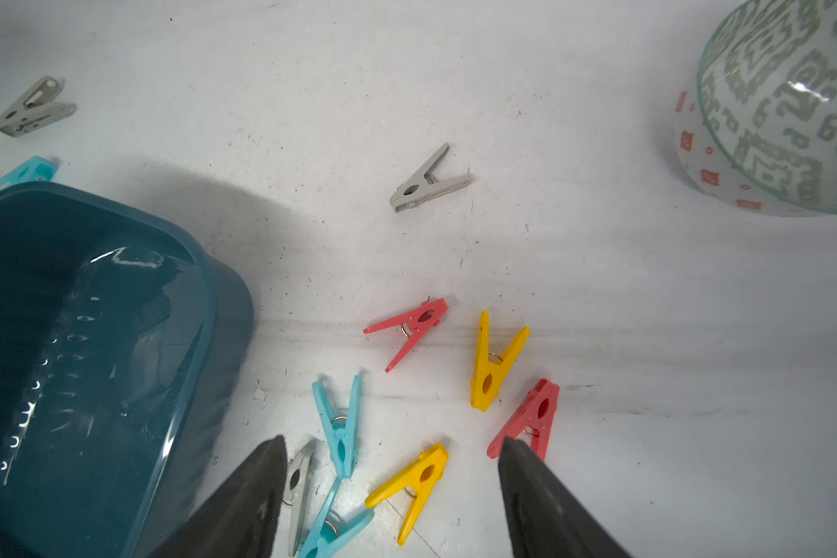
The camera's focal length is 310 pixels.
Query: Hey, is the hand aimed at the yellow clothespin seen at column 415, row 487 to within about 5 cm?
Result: No.
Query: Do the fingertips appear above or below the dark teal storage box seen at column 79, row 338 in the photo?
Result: Below.
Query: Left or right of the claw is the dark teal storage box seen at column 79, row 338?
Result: left
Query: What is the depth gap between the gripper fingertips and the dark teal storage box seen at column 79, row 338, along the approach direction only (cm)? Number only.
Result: 11.7
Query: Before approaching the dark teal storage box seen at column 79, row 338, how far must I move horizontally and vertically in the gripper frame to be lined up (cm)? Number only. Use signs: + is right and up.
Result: [-22.6, -4.6]
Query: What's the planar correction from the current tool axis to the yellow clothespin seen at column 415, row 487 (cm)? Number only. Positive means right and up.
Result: [1.1, -9.5]
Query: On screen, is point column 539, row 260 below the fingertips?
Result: No.
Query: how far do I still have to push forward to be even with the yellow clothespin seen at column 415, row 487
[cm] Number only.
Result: 5.1
